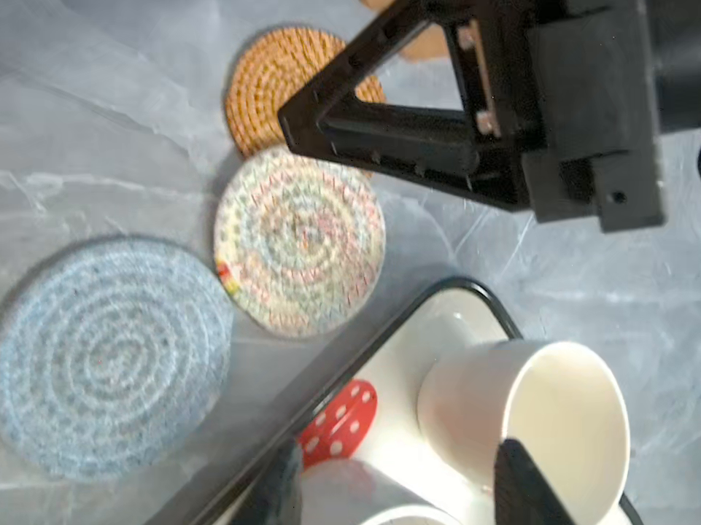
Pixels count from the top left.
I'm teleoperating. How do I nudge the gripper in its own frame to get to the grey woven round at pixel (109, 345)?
Shift 144 millimeters left, 88 millimeters down and 128 millimeters forward.

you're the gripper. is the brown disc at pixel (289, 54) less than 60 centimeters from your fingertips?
yes

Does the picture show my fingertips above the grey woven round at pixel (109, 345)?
No.

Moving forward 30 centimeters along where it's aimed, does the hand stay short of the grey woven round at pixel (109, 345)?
no

